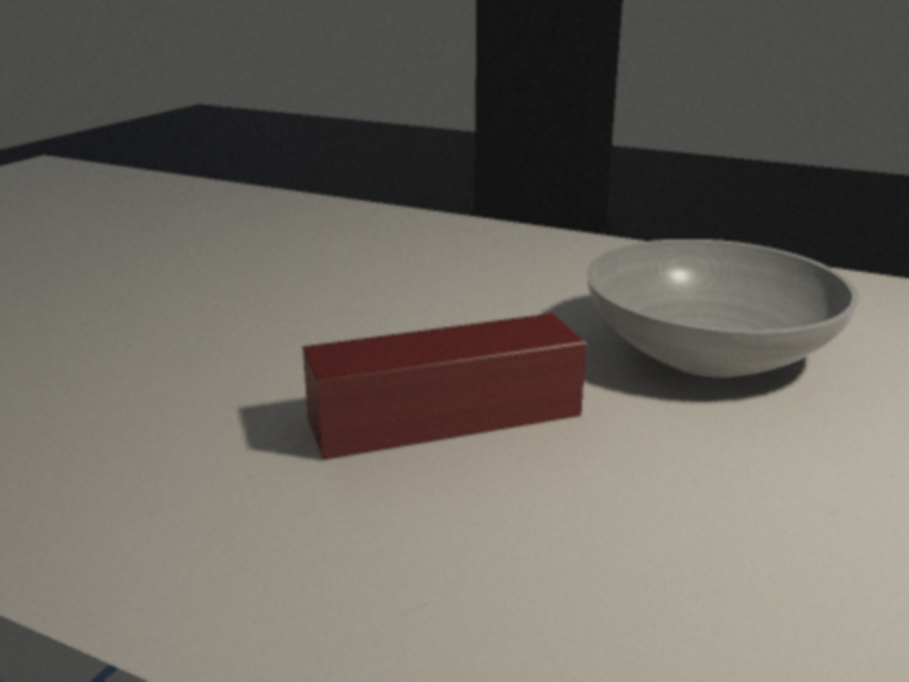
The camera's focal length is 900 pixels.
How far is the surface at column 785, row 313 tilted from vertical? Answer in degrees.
49°
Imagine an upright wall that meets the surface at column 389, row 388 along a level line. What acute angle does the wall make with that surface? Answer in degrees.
0°
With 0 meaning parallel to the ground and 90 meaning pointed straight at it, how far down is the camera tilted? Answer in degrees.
25°
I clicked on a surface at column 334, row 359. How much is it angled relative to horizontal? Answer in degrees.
0°
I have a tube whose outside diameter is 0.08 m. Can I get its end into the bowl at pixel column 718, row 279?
Yes
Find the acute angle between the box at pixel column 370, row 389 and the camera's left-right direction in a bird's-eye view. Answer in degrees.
19°
